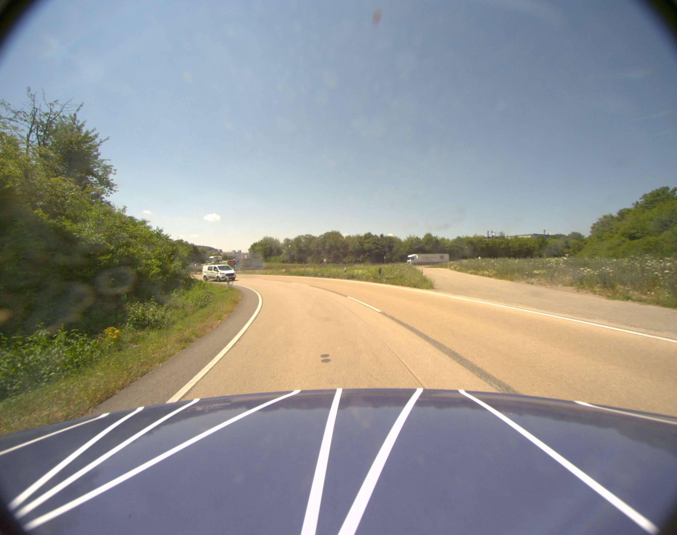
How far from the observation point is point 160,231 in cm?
1475

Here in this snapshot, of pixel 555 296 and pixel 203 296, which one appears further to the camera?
pixel 203 296

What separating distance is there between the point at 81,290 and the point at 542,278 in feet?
67.9

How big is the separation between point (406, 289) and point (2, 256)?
1480 centimetres

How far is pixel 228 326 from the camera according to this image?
7407 mm

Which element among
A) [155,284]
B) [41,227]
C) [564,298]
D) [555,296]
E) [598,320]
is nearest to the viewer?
[598,320]

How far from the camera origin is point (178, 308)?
9.52 meters

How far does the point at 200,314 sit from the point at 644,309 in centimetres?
1555

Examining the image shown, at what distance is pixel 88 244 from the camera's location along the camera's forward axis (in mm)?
8093

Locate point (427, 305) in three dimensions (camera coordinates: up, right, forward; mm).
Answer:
(-1352, 3373, 9103)

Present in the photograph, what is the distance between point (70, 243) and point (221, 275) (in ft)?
67.2

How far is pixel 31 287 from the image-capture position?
5869 mm

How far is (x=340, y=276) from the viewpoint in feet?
78.1

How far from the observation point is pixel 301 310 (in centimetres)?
917

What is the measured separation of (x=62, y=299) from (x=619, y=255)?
196 feet

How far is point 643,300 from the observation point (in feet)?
27.0

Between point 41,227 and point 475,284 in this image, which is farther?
point 475,284

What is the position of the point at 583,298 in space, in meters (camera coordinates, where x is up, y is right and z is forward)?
(-1.13, 9.85, 9.60)

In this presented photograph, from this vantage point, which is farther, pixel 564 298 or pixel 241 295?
pixel 241 295

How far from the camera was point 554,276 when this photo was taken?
15.2 meters

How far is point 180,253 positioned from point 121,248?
8.53 m

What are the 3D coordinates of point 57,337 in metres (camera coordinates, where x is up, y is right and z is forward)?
(-1.40, -5.83, 4.91)

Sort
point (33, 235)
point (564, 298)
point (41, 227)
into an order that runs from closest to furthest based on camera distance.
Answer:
point (33, 235) → point (41, 227) → point (564, 298)
